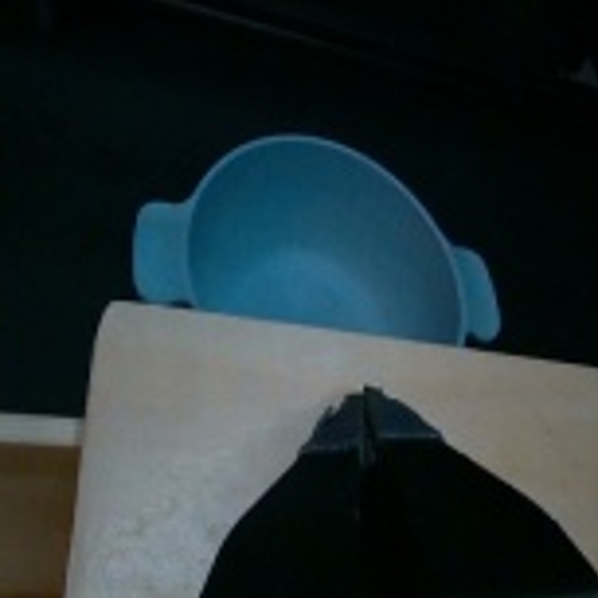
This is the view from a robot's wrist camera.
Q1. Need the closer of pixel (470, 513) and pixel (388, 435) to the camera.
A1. pixel (470, 513)

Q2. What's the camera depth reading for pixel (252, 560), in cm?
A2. approximately 8.1 centimeters

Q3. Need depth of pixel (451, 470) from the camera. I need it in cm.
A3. approximately 10.1 centimeters

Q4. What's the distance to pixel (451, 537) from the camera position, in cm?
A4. approximately 8.3 centimeters

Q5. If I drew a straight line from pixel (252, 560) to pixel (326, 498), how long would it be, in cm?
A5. approximately 1.9 centimeters

